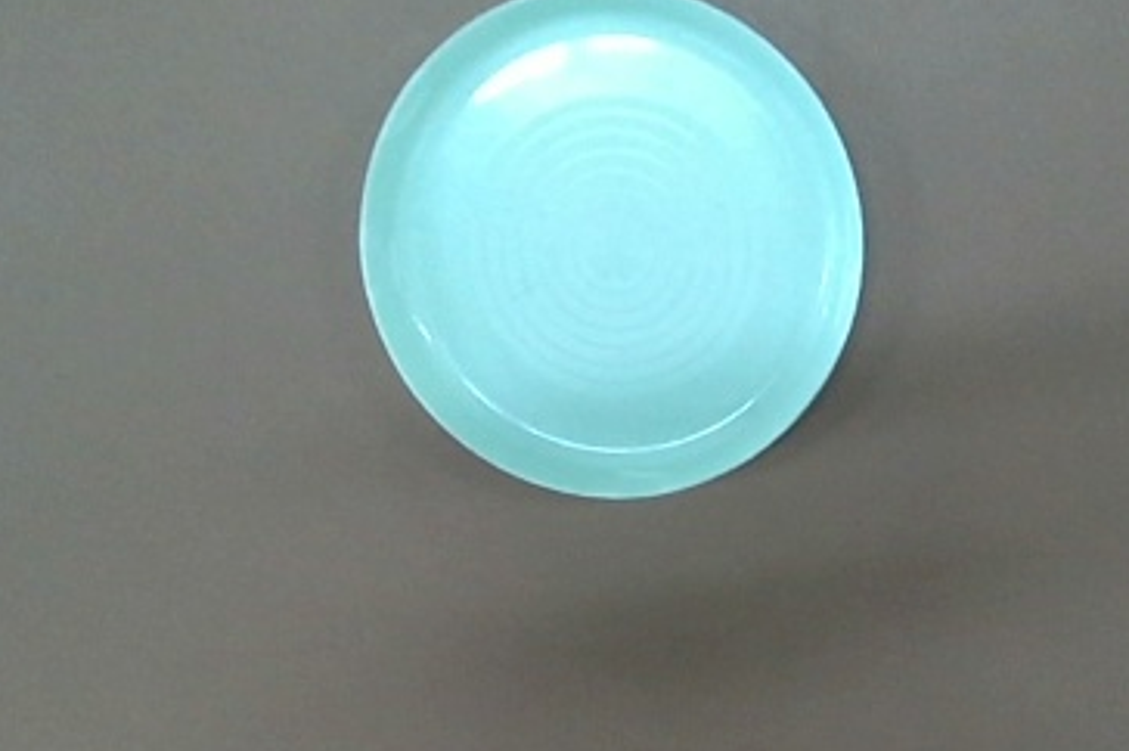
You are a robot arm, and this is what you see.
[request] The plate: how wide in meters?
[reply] 0.187
